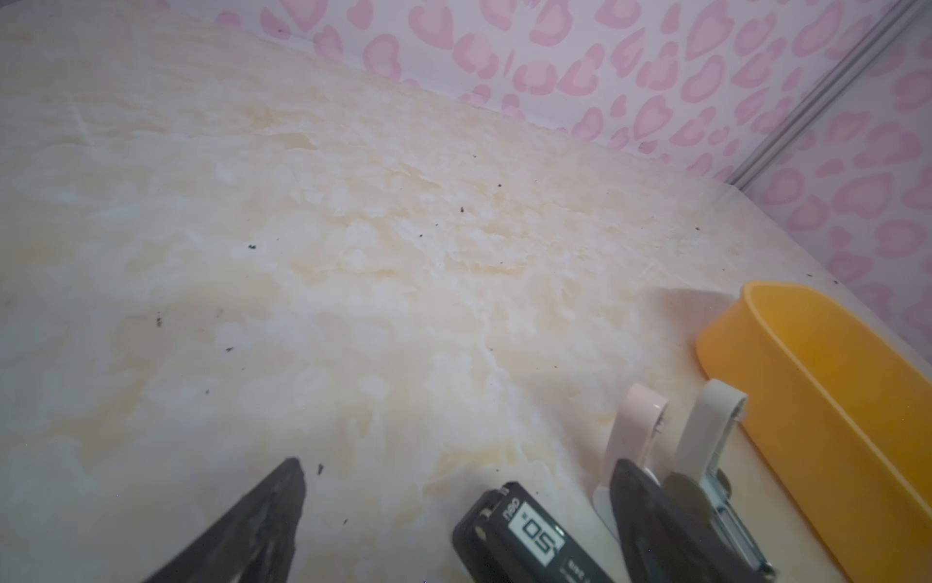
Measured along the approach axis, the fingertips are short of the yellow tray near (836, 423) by 0.08 m.
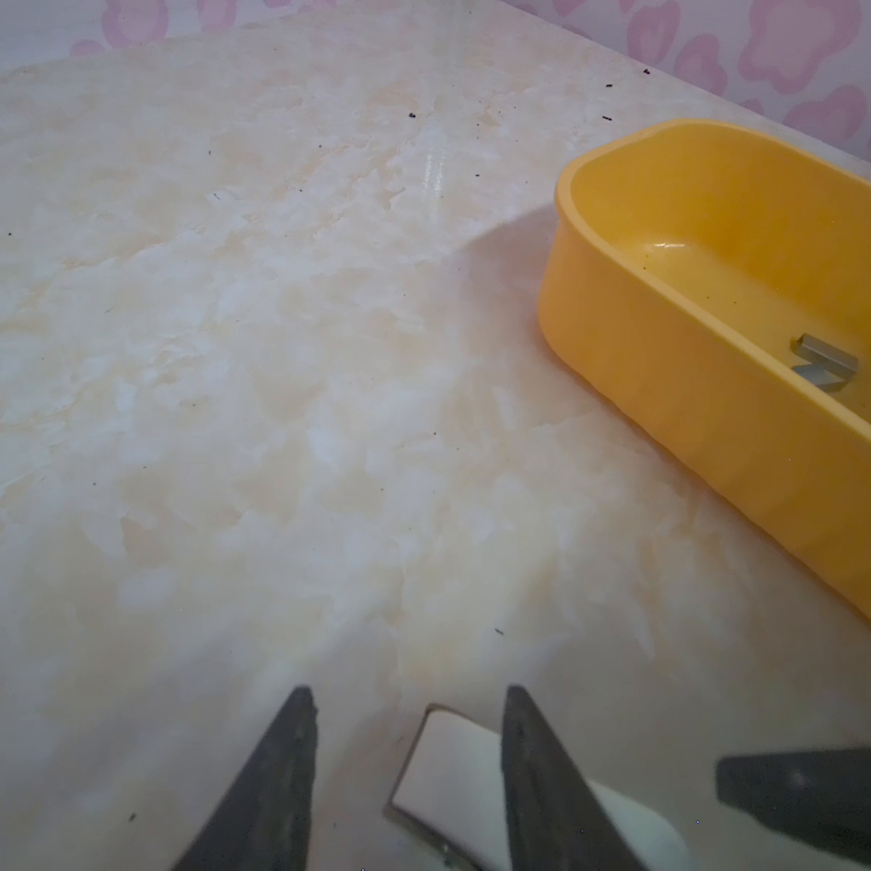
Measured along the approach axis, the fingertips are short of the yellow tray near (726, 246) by 0.24 m.
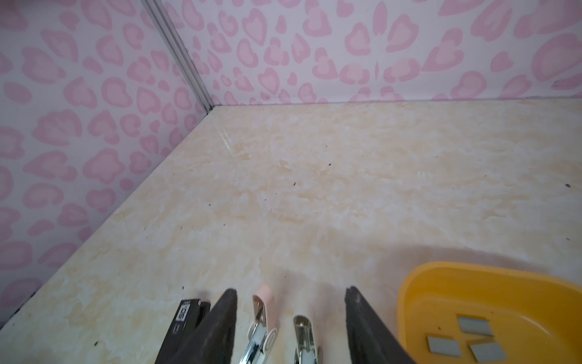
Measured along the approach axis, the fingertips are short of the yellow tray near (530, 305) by 0.06 m.
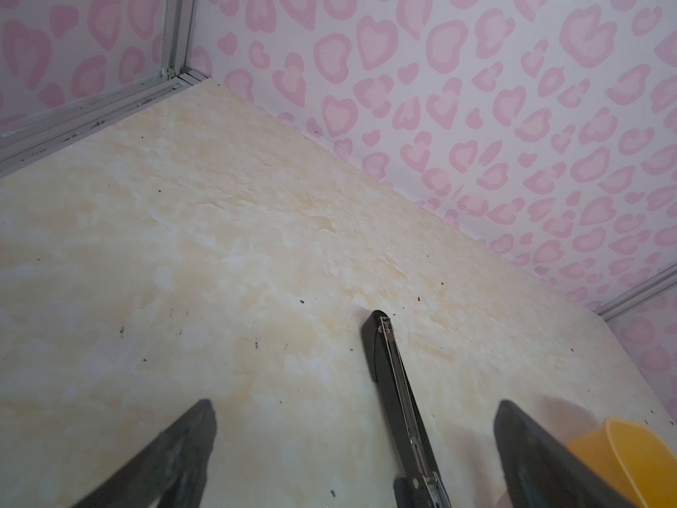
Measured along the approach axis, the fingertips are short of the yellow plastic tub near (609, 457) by 0.12 m.
